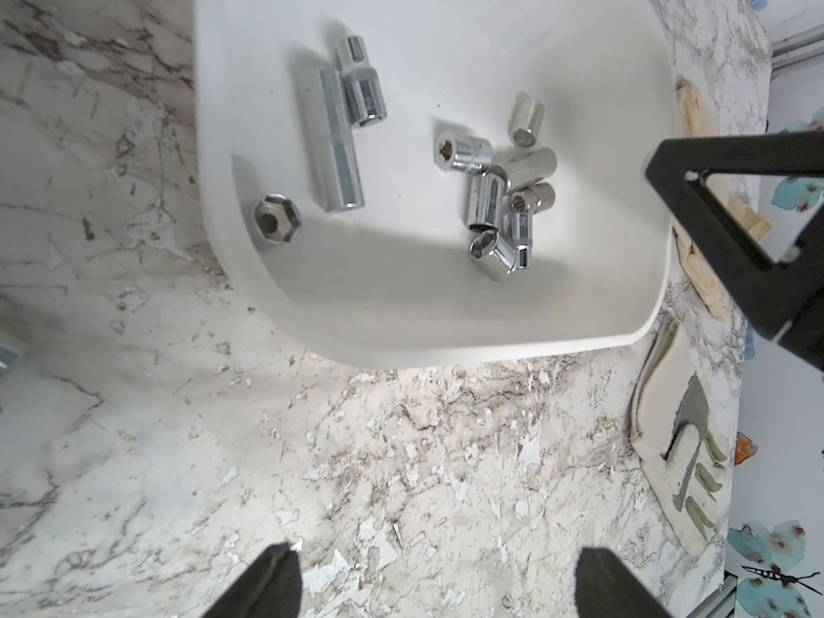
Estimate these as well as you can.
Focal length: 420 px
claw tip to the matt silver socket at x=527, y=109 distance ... 22.9 cm
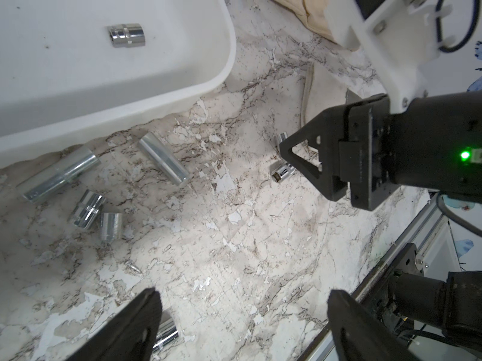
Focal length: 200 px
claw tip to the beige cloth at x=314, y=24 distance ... 37.3 cm
